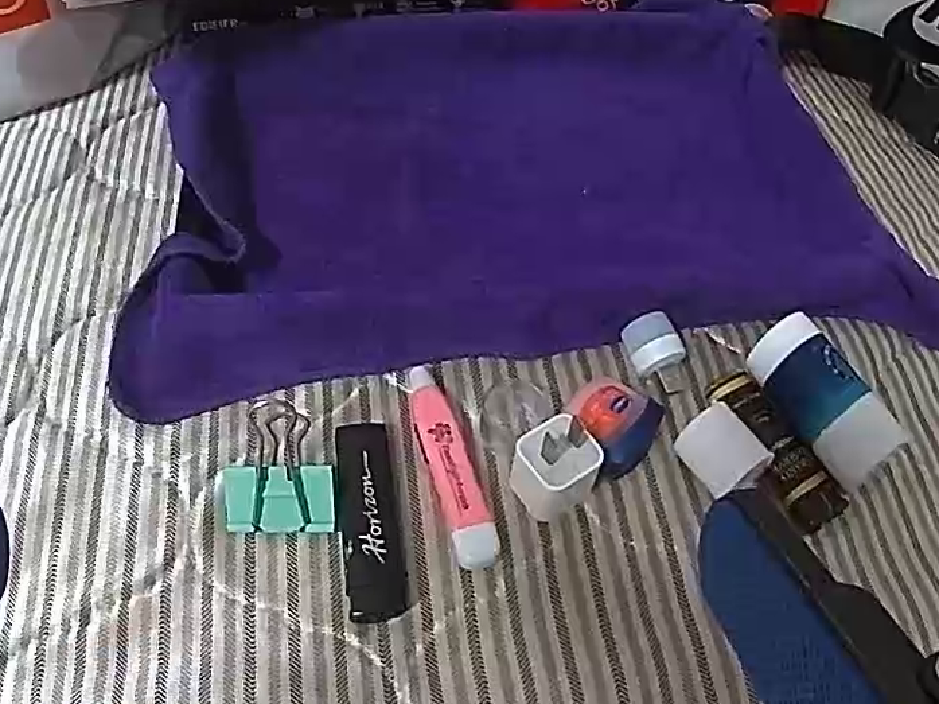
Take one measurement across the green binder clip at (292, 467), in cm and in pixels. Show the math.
Actual size: about 4.0 cm
Edges: (226, 467), (330, 467)
Apparent size = 330 - 226 = 104 px
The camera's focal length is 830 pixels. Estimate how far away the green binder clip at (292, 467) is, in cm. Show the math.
Distance from the camera = focal length * actual size / apparent size = 830 * 4.0 / 104 = 31.9 cm
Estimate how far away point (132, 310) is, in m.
0.342
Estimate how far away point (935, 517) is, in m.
0.277
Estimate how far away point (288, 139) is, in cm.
44.5
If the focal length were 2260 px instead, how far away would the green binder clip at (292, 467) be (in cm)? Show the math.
Distance from the camera = focal length * actual size / apparent size = 2260 * 4.0 / 104 = 86.9 cm
